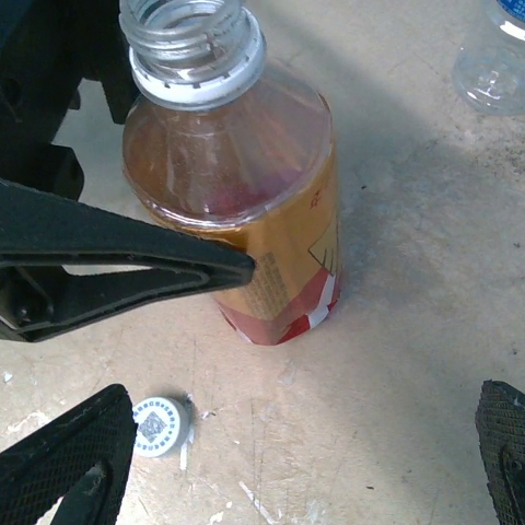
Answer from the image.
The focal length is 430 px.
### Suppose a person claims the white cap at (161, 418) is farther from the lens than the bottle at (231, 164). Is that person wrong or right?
right

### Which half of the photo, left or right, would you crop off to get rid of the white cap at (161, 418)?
left

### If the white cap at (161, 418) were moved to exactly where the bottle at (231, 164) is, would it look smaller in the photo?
no

